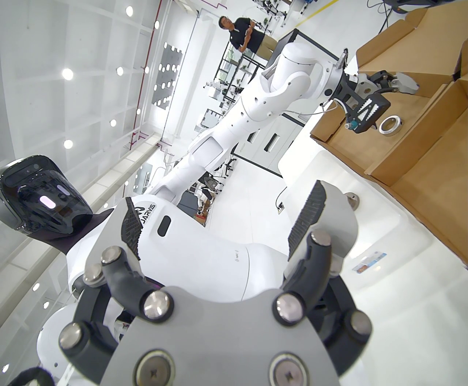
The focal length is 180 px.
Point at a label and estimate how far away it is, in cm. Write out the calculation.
Position in the image: (369, 260)
Edge pixels: (354, 271), (381, 252)
Size in the image = sqrt((381 - 354)^2 + (271 - 252)^2) = 33 px
Physical size: about 6.8 cm
Distance from the camera = focal length * physical size / size in the image = 180 * 6.8 / 33 = 37.1 cm
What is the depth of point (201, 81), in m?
6.203
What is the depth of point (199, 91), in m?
6.270
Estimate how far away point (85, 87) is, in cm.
434.3
